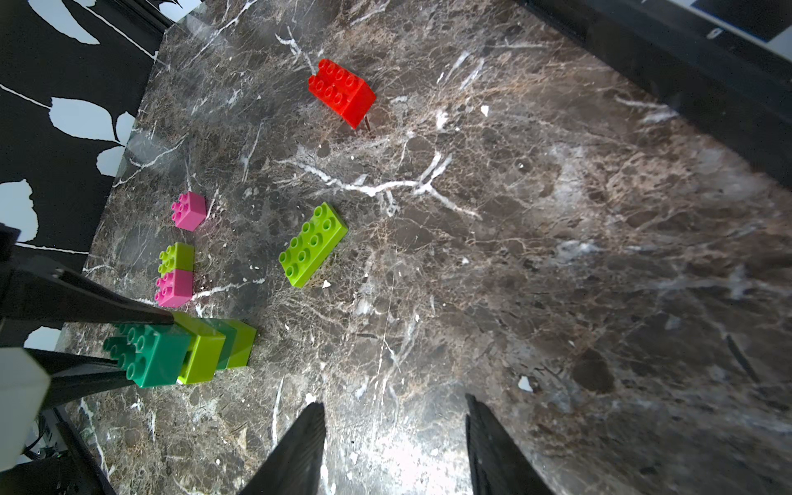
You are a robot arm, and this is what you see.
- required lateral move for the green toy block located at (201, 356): Left.
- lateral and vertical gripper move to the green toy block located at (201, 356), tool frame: 13.7 cm left / 6.0 cm down.
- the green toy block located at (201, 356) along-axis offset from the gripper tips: 8.2 cm.
